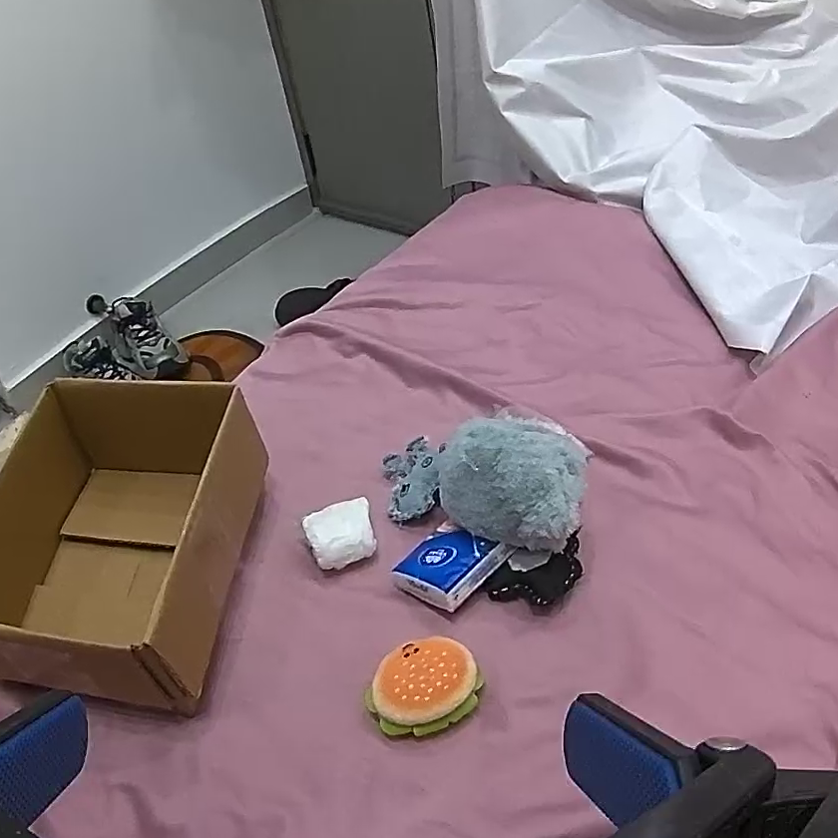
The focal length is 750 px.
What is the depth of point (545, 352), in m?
0.554
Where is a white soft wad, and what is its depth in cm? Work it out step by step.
Location: (337, 532)
Edge pixels: (309, 546), (372, 525)
Apparent span = sqrt((372 - 309)^2 + (546 - 525)^2) = 66 px
Actual span ≈ 4.1 cm
Distance = focal length * actual span / apparent span = 750 * 4.1 / 66 = 46.6 cm
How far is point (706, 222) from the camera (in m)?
0.599
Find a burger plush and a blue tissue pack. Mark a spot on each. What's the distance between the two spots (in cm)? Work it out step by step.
Burger plush: pixel (423, 684), depth ≈ 37.2 cm
Blue tissue pack: pixel (447, 567), depth ≈ 41.5 cm
Gap in the image plane ≈ 6.1 cm
Depth gap = 41.5 - 37.2 = 4.3 cm
Straight-line distance = sqrt(gap in the image plane^2 + depth gap^2) = sqrt(6.1^2 + 4.3^2) = 7.5 cm
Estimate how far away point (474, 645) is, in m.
0.409
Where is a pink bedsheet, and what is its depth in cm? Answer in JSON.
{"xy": [800, 559], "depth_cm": 38.1}
